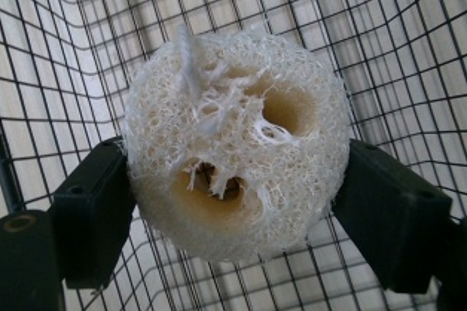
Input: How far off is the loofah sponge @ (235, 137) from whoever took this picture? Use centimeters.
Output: 6.9 centimeters
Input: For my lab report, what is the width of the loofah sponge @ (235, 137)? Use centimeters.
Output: 4.9 centimeters
